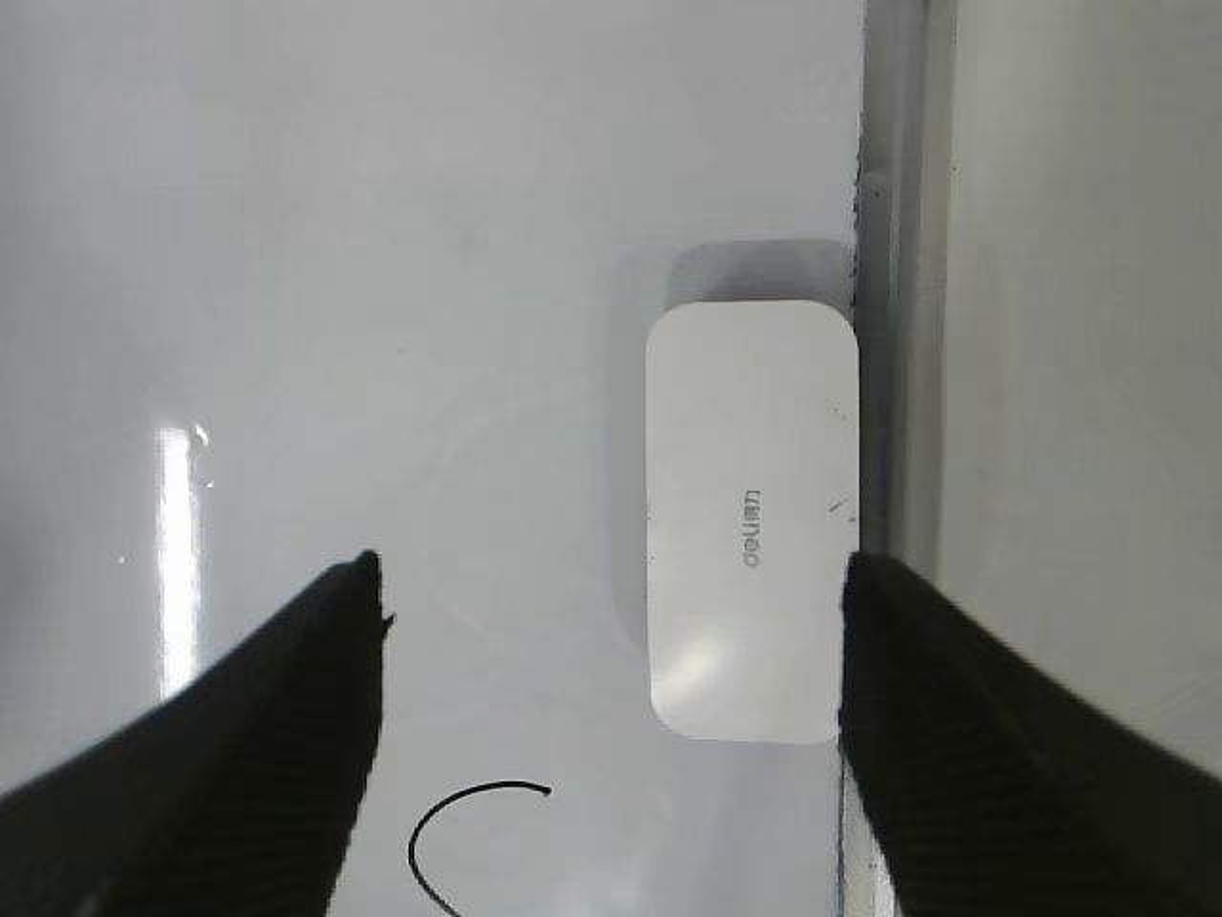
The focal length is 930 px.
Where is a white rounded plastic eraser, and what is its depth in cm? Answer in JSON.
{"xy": [749, 381], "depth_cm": 26.9}
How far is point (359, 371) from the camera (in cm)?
31.4
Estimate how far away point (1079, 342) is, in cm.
28.7
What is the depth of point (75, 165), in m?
0.322
